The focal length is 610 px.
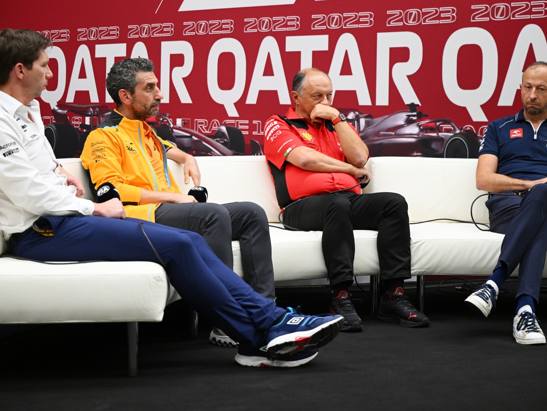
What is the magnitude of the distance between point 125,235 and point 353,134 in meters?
1.49

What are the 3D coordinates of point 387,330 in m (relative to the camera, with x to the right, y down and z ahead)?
(0.50, 0.54, 2.67)

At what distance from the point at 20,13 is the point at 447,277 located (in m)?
3.59

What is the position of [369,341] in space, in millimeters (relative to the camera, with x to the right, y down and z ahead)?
(388, 552, 2482)

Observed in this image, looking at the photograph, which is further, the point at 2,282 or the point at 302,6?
the point at 302,6

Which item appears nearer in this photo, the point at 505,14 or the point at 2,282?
the point at 2,282

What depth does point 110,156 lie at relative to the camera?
2532 millimetres

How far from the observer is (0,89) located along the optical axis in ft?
6.85

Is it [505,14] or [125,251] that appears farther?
[505,14]

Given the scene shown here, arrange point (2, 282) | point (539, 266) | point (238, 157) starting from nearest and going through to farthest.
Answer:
point (2, 282), point (539, 266), point (238, 157)

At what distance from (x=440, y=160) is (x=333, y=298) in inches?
43.5

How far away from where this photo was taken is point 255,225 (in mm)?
2540

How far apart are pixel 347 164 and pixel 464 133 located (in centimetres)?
109

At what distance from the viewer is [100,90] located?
14.3ft

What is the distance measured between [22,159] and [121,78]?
0.83 metres

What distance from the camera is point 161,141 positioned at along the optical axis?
9.45 feet

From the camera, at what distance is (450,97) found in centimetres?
381

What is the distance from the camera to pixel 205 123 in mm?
4162

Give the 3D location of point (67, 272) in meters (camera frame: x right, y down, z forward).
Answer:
(-0.65, 0.21, 1.95)

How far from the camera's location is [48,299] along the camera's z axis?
1936 mm

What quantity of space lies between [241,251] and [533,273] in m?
1.23

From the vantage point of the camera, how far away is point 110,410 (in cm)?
170

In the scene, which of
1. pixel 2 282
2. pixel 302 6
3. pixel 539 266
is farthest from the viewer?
pixel 302 6
